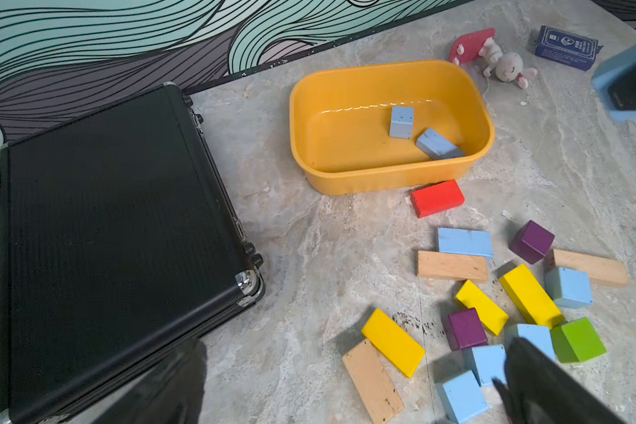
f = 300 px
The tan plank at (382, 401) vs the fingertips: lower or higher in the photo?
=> The tan plank at (382, 401) is lower in the photo.
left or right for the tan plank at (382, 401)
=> For the tan plank at (382, 401), it's right.
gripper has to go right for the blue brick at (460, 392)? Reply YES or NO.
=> YES
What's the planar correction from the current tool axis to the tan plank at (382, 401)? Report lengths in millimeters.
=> The sideways and vertical offset from the gripper's axis to the tan plank at (382, 401) is 24 mm to the right and 190 mm down.
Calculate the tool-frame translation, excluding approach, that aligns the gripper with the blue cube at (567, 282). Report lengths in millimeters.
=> In the end effector's frame, pointing the fingers straight at the blue cube at (567, 282) calls for a shift of 217 mm to the right and 141 mm down.
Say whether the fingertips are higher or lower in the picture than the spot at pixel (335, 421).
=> The fingertips are higher in the picture.
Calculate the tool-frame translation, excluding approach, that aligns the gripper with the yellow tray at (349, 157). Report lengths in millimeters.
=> To line the gripper up with the yellow tray at (349, 157) in its own frame, it should move 7 mm to the left and 79 mm down.
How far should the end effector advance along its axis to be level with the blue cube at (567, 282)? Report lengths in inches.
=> It's 6.5 in.
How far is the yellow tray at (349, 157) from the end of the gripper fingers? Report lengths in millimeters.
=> About 331 mm straight-line.
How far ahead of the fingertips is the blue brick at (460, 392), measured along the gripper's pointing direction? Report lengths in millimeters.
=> 92 mm forward.
